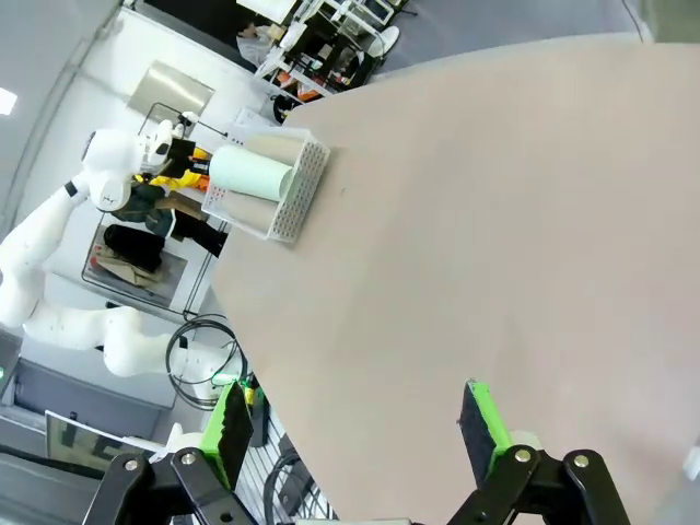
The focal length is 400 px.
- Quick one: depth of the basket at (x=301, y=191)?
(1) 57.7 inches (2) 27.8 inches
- 2
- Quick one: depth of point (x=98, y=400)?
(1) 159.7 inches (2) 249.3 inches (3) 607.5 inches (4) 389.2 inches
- 1
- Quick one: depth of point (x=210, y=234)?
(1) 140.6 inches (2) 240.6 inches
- 1
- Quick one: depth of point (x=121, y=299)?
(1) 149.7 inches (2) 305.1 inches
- 1
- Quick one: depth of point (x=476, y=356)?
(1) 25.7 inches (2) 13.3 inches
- 2
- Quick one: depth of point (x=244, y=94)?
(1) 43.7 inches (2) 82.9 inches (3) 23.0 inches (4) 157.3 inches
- 4
